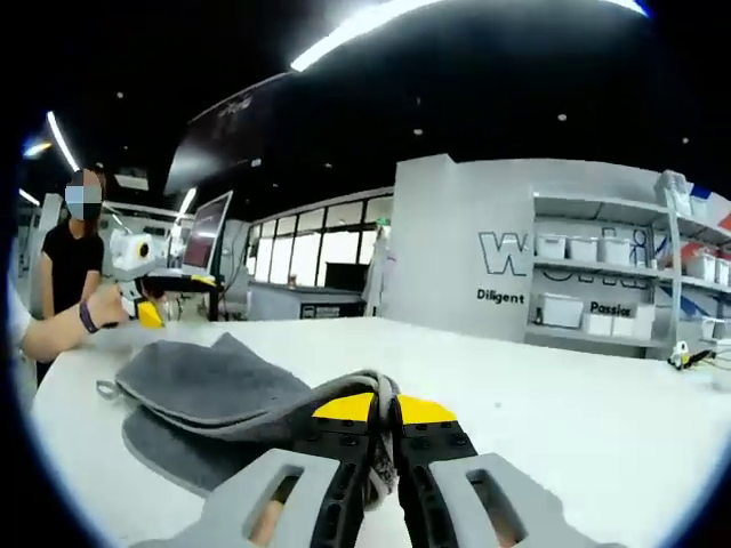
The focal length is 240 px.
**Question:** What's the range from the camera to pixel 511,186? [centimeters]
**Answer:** 228.8 cm

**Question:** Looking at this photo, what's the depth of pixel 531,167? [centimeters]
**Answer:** 213.2 cm

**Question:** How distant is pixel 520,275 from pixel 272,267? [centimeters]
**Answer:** 547.8 cm

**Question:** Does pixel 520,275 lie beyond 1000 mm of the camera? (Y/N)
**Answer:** Y

